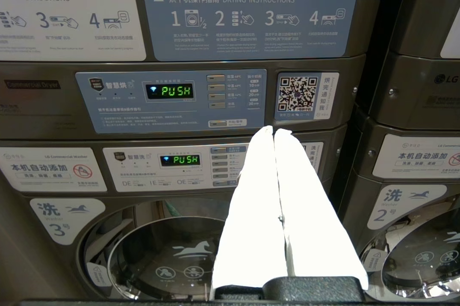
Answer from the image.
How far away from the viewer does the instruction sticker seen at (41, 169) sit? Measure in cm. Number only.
52.2
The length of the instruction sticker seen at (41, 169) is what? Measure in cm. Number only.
19.4
